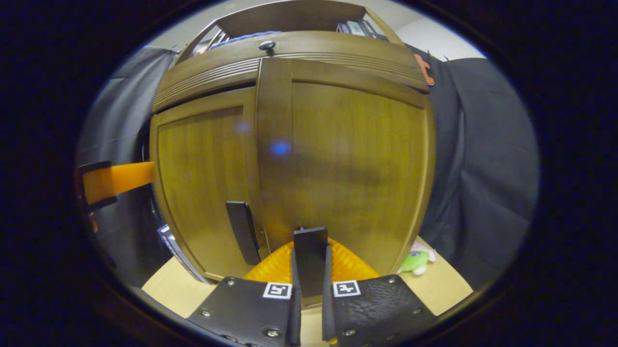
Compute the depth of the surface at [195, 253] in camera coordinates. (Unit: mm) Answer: 268
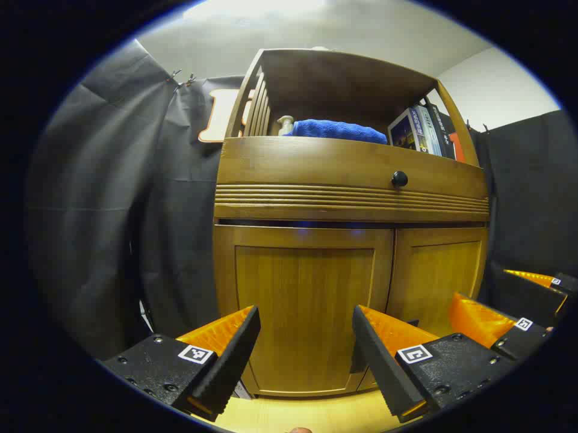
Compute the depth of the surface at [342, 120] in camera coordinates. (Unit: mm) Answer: 691
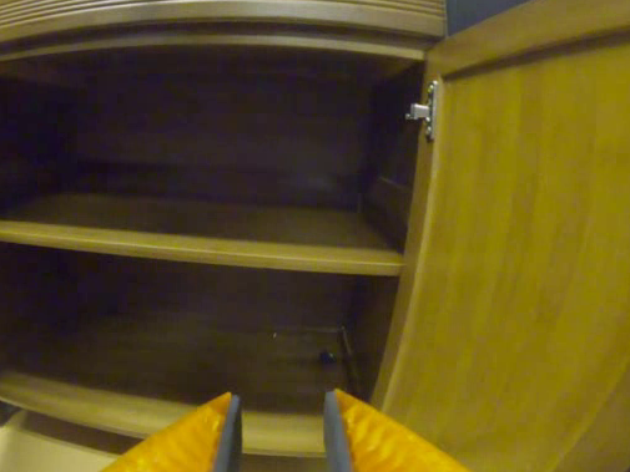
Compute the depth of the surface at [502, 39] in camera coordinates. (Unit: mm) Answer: 197
